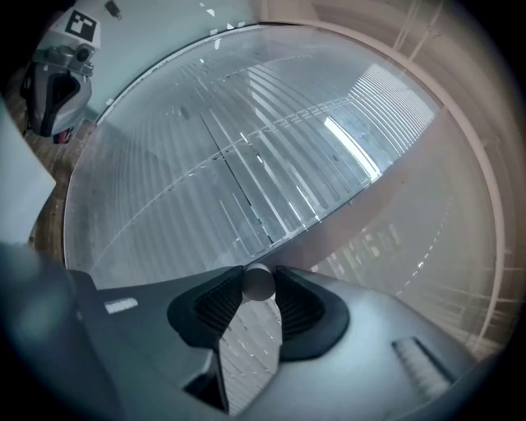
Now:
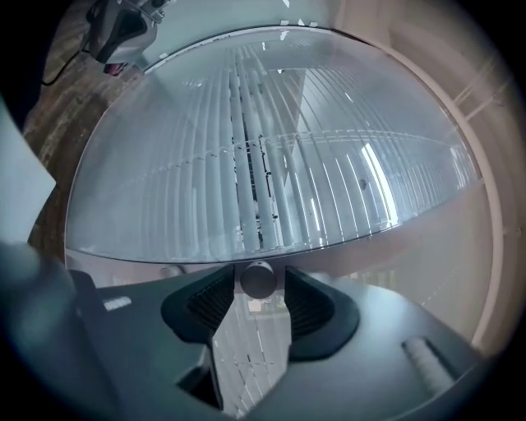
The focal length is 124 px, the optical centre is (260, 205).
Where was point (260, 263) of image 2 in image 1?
[255, 265]
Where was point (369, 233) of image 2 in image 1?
[349, 199]
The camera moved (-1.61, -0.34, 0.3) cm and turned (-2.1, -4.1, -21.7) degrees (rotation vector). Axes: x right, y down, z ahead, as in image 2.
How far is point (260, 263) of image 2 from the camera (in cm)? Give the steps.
Same point in image 1: (255, 265)
Lens distortion: small
Corrected for the turn = (255, 265) rotated by (2.1, 4.1, 21.7) degrees = (243, 255)
Shift in x = 243 - 260 = -17 px
Pixels from centre = 243 - 260 = -17 px
Depth = (focal length · move right - pixels from centre · move ahead) / shift = (124 · (-1.61) - (-17) · 0.3) / (-17) = (-199.64 - (-5.1)) / (-17) = -194.54 / (-17) = 11.4 cm
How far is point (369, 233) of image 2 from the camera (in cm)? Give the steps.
Same point in image 1: (349, 199)
Lens distortion: too large to triangulate
Estimated depth ≈ 10.1 cm
